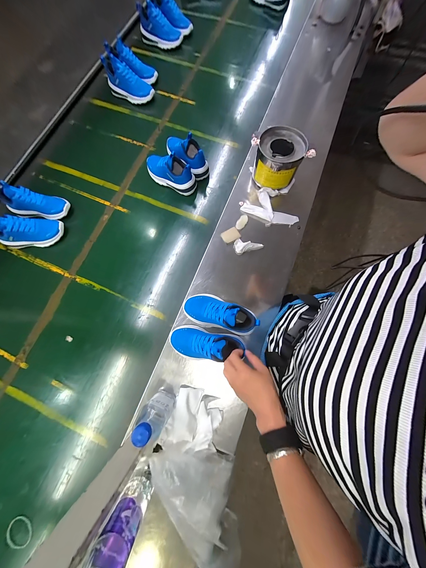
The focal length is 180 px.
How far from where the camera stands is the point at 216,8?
96.7 cm

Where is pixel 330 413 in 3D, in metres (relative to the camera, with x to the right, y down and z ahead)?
(0.120, 0.132, 0.189)

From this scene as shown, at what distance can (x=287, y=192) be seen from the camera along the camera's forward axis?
2.033 ft

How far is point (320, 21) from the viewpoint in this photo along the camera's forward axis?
33.28 inches

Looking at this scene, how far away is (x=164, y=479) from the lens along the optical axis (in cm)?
37.2

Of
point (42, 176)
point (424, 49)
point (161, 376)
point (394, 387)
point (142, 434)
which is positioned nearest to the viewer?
point (394, 387)

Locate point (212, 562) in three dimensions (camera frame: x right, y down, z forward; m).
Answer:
(-0.002, 0.611, 0.405)

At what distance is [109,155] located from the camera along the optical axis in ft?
2.415

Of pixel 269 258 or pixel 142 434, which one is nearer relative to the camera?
pixel 142 434

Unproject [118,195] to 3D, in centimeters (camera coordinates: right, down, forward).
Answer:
(-33.5, -31.2, 65.4)

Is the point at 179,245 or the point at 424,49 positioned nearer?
the point at 179,245

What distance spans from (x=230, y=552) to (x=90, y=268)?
0.847m

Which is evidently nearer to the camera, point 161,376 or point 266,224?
point 161,376

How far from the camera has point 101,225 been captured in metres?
0.637

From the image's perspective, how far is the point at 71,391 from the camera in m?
0.505

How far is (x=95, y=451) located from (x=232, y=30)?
5.579 feet

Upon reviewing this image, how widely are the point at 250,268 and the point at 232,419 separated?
41.3 cm

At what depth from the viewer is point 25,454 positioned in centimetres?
46.7

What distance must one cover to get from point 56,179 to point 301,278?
134.0 cm

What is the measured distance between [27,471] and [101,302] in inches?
17.19

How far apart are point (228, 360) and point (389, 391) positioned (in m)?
0.245

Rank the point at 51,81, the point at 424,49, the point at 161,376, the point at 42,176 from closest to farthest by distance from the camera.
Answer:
the point at 161,376, the point at 42,176, the point at 51,81, the point at 424,49

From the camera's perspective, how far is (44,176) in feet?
2.179
